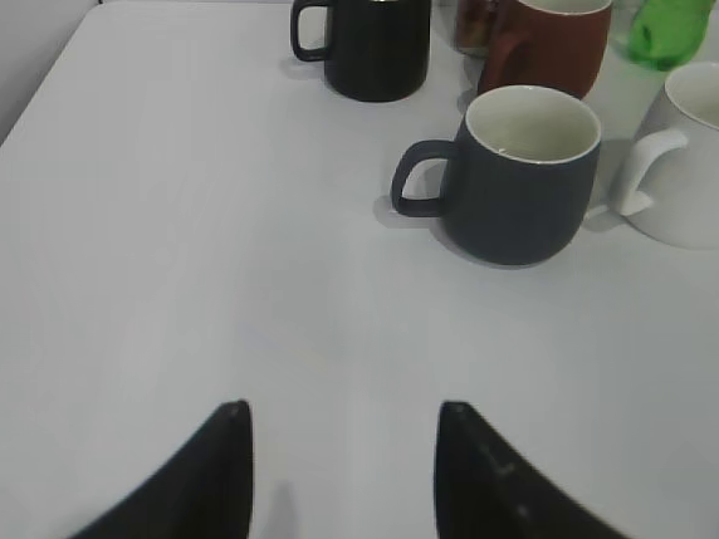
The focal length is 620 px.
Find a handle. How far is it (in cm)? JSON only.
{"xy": [426, 150], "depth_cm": 36.7}
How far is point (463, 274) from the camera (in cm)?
38.7
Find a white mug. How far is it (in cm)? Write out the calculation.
Location: (670, 189)
Edges: (670, 74), (670, 244)
Apparent size = 244 - 74 = 170 px
Real size ~ 10.6 cm
Depth = focal length * real size / apparent size = 620 * 10.6 / 170 = 38.7 cm
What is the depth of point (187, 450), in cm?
9.7
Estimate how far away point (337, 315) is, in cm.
36.4
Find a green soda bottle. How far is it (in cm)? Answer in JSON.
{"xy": [668, 32], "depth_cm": 54.2}
